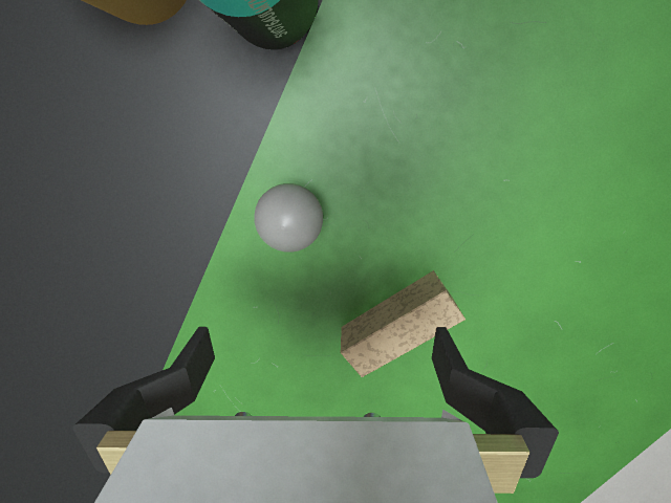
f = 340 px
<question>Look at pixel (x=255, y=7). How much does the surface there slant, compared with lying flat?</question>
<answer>90°.</answer>
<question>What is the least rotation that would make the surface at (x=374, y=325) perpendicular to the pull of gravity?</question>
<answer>89°.</answer>
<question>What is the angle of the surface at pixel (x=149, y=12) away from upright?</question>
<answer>0°.</answer>
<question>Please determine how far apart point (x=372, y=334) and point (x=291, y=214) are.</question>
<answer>9.8 cm.</answer>
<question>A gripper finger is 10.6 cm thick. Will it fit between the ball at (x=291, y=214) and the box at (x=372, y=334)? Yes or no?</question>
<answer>No.</answer>
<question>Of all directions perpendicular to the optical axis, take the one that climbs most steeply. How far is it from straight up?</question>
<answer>70°.</answer>
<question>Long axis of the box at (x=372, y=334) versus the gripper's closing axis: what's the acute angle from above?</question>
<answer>36°.</answer>
